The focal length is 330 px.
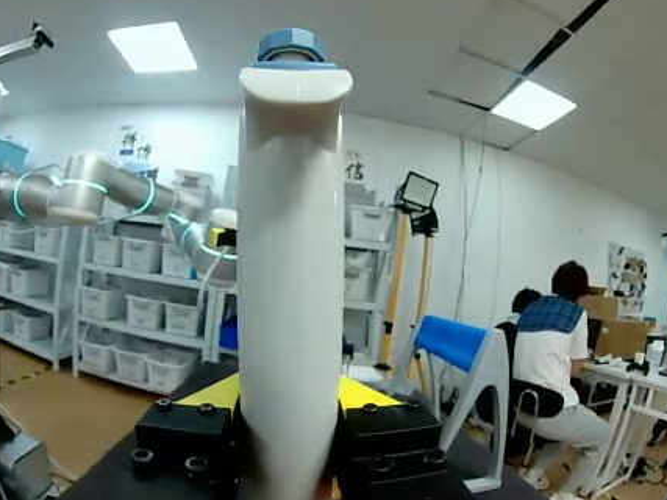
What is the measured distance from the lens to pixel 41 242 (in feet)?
6.438

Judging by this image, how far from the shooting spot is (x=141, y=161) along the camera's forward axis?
266.4 centimetres

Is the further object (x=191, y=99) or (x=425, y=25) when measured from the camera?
(x=191, y=99)

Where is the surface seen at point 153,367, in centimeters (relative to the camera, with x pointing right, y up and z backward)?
(-125.4, -84.3, -198.0)

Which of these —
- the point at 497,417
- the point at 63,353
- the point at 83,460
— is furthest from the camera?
the point at 63,353

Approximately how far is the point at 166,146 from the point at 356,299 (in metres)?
2.212

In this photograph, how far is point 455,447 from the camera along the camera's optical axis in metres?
0.564

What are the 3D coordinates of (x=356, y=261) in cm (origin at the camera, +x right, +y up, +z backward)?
(15.4, -7.5, -215.8)

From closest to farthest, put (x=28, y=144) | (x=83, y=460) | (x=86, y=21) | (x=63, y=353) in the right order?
(x=83, y=460) → (x=86, y=21) → (x=63, y=353) → (x=28, y=144)

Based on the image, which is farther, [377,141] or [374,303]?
[377,141]

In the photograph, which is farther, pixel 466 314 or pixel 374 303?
pixel 466 314

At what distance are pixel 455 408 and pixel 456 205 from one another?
2.811m

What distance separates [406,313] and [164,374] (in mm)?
1987

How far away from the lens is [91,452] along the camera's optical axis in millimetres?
1117

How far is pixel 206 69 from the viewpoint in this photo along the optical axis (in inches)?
89.76

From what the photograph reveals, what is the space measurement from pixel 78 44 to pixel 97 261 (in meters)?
1.832

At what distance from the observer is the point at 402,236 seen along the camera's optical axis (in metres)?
2.237

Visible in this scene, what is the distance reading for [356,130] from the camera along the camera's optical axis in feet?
9.569

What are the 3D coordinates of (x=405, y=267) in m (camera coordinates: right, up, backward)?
(0.618, -0.150, -2.784)

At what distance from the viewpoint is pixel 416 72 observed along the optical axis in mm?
2168

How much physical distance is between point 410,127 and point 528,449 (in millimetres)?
2794

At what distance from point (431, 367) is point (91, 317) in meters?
2.454

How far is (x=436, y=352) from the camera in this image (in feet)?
1.843
